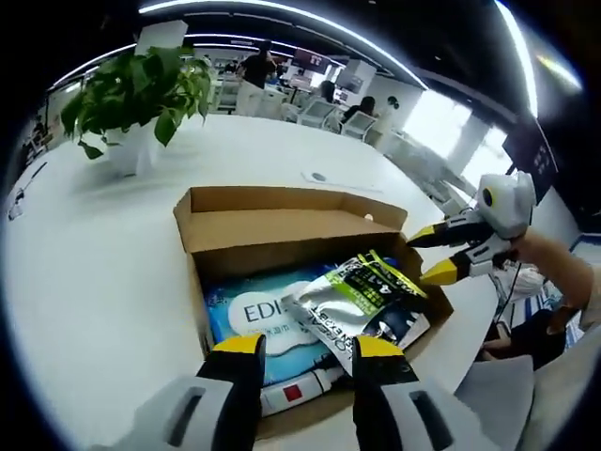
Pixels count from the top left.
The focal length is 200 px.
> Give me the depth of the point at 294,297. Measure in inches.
Somewhere near 8.2 inches.
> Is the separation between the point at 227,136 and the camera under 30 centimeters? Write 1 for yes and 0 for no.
0
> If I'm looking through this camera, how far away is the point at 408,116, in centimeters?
The depth is 385.6 centimeters.
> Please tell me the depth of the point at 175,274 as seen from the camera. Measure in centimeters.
21.0 centimeters from the camera.
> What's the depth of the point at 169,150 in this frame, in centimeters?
It's 38.9 centimeters away.
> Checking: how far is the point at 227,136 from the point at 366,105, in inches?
Approximately 106.5 inches.
